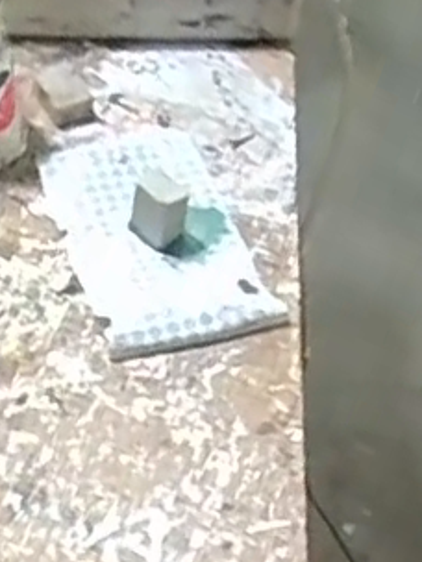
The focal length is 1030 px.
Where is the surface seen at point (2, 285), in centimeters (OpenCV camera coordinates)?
(-14.8, 0.4, 73.8)

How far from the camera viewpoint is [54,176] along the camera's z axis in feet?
2.677

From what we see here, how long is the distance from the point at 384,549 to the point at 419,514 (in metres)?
0.100

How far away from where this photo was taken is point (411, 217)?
2.270m

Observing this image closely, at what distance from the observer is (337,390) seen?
2.130 m

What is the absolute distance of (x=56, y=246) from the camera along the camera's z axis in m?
0.768

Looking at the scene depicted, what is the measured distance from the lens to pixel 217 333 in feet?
2.319

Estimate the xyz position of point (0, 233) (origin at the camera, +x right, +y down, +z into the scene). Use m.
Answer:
(-0.156, -0.034, 0.775)

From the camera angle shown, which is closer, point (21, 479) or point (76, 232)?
point (21, 479)

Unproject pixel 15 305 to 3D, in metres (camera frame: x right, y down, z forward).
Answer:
(-0.137, 0.018, 0.725)

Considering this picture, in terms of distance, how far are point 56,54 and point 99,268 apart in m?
0.272

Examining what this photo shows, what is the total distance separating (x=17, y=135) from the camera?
841 mm

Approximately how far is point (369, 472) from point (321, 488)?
10.1cm

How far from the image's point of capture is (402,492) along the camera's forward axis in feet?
5.476

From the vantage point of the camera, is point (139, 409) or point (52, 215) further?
point (52, 215)

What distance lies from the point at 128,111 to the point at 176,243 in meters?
0.171

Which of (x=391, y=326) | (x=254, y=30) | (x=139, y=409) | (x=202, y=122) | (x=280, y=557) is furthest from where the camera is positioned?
(x=391, y=326)

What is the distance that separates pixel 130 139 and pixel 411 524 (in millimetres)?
988

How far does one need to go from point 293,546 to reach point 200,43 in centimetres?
52.1

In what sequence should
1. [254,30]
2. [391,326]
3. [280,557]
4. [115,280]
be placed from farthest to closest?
[391,326] → [254,30] → [115,280] → [280,557]

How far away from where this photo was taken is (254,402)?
2.235ft

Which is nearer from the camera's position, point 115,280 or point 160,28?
point 115,280

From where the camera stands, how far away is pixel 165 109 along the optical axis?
0.894 meters
